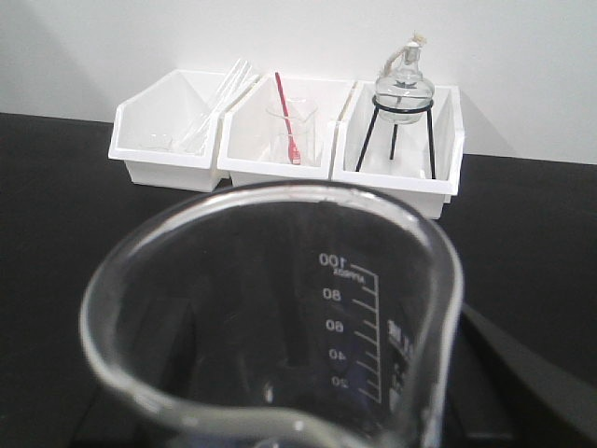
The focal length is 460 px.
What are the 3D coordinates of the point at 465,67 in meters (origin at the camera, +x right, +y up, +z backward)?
(0.254, 0.212, -0.698)

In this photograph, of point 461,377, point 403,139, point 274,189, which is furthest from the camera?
point 403,139

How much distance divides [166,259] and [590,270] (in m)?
0.548

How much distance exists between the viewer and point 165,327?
98mm

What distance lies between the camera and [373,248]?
0.385 ft

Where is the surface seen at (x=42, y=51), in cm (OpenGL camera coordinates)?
(-46.8, 28.7, -85.0)

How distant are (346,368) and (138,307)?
68 mm

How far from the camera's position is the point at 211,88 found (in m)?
0.799

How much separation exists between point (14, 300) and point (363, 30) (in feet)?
1.915

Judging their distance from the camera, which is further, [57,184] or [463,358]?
[57,184]

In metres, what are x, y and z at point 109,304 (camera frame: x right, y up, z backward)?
(-0.039, -0.020, -0.095)

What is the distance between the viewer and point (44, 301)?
0.488m

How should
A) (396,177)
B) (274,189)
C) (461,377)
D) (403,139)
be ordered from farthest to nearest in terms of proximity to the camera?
1. (403,139)
2. (396,177)
3. (274,189)
4. (461,377)

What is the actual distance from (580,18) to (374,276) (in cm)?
68.5

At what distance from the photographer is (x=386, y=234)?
113 millimetres

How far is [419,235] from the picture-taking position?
0.105 metres

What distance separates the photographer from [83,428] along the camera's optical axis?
0.076m

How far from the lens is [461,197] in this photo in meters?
0.651

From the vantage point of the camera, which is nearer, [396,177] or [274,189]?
[274,189]

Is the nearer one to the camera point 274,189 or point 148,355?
point 148,355

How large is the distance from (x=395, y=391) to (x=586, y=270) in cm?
49.7

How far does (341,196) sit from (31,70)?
0.953 metres

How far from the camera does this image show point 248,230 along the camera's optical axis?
124mm
